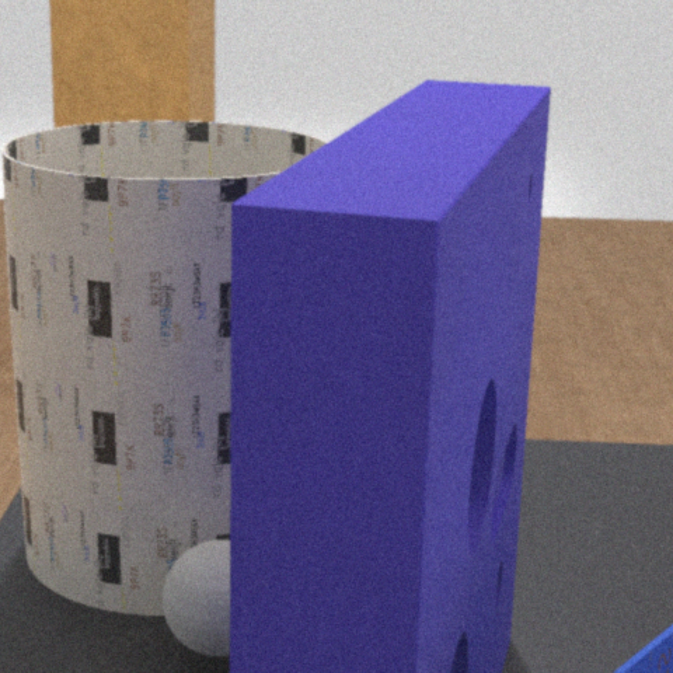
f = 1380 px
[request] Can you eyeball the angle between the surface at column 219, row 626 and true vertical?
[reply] Approximately 0 degrees
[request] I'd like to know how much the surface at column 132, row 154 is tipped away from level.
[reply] Approximately 90 degrees
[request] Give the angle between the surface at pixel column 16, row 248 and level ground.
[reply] Approximately 89 degrees
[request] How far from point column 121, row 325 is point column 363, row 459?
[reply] Approximately 23.5 cm
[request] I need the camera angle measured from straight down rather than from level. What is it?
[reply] Approximately 72 degrees
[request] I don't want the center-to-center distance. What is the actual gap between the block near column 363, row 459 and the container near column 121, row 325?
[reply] Approximately 5.0 cm
